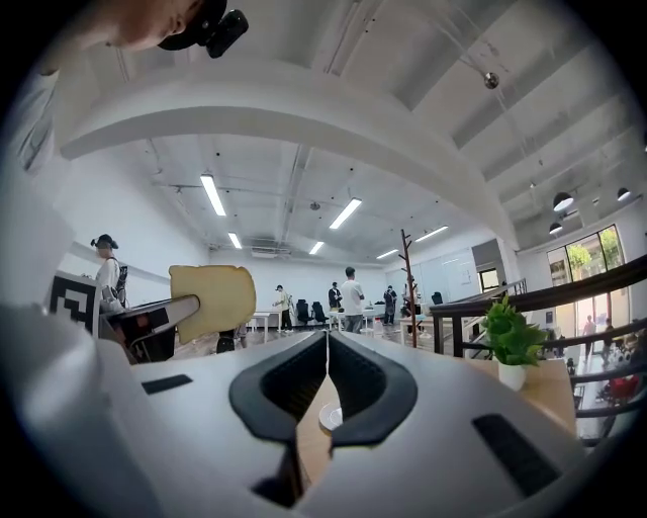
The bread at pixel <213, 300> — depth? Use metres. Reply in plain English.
I'd estimate 0.19 m.

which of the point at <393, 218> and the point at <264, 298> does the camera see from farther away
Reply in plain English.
the point at <264, 298>

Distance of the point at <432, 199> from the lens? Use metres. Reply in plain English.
Roughly 3.84 m from the viewpoint.

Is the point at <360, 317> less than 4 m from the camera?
Yes

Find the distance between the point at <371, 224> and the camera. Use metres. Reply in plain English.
That's 5.15 m.

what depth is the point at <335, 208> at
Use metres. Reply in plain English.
It's roughly 4.26 m from the lens.

